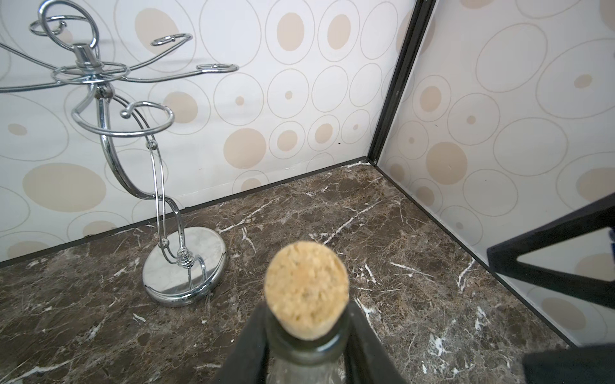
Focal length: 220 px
Q: In this image, is the surface at (395, 93) over 1000mm away from the camera? Yes or no?
A: No.
Q: Is the surface at (374, 63) nearer the camera than the surface at (438, 355) is? Yes or no?
A: No.
Q: How far is it from the surface at (438, 355) over to the surface at (533, 104)?
A: ~438mm.
Q: I want the one farther from the camera, the surface at (234, 143) or the surface at (53, 353).
A: The surface at (234, 143).
